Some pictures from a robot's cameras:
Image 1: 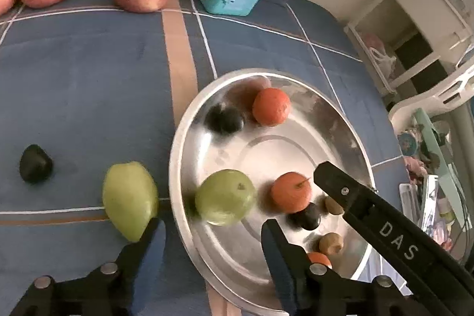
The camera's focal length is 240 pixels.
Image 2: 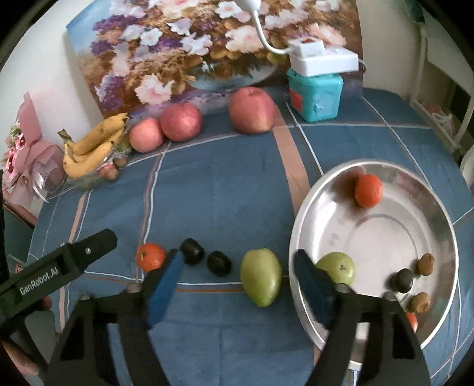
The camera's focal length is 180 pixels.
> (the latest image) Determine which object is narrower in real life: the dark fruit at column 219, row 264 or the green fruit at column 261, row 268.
dark fruit
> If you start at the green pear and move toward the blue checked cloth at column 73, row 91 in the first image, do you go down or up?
up
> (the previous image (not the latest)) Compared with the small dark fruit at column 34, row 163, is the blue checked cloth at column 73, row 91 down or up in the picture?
up
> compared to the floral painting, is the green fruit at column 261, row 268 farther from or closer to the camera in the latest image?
closer
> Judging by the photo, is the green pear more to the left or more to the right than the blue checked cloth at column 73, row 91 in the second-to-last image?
right
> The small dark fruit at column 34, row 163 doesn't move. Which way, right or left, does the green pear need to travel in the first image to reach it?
left
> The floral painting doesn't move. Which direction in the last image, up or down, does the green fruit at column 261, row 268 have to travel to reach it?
up
